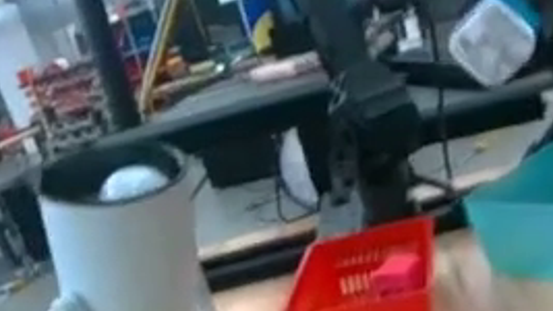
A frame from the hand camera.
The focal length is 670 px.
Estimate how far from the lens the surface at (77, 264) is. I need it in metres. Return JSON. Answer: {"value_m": 0.462}
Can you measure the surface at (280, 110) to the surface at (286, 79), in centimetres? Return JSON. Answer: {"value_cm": 10.7}
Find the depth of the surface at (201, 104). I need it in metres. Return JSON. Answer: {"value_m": 1.184}
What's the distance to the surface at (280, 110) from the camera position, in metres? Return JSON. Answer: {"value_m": 1.049}
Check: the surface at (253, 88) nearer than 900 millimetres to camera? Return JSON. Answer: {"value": false}
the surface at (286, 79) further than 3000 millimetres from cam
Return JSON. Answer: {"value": false}
